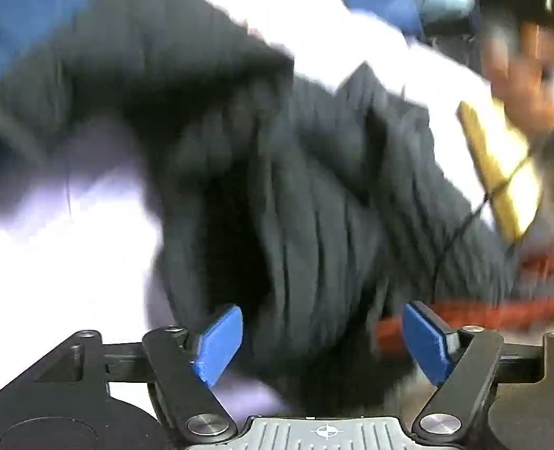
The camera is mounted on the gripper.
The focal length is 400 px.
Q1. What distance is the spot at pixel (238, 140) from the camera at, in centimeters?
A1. 32.3 cm

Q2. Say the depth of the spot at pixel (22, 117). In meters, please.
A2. 0.214 m

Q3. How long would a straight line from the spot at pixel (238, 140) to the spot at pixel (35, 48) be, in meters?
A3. 0.181 m

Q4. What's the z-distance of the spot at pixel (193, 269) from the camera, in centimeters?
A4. 33.7 cm

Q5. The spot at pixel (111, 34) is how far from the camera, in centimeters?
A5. 22.5 cm

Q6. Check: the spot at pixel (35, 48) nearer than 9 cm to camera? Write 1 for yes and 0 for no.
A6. 0

